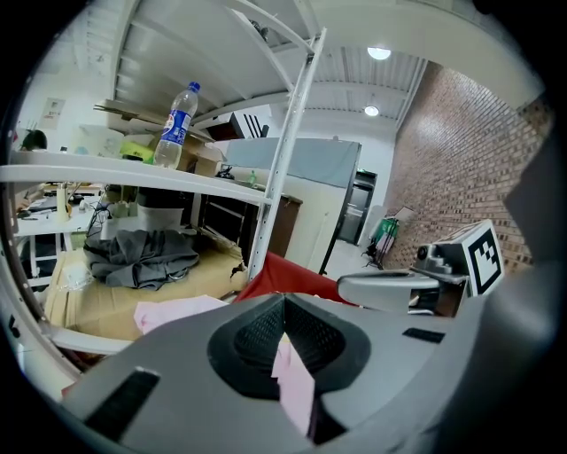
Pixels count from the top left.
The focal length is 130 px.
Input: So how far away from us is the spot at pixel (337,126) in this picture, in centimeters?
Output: It's 508cm away.
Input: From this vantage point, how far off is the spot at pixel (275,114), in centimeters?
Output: About 481cm.
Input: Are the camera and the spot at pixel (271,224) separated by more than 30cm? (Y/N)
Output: Y
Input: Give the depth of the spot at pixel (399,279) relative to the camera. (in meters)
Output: Its depth is about 0.09m.
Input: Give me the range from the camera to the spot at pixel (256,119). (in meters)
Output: Roughly 4.03m from the viewpoint.
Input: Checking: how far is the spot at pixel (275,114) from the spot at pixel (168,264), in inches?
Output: It comes to 261in.
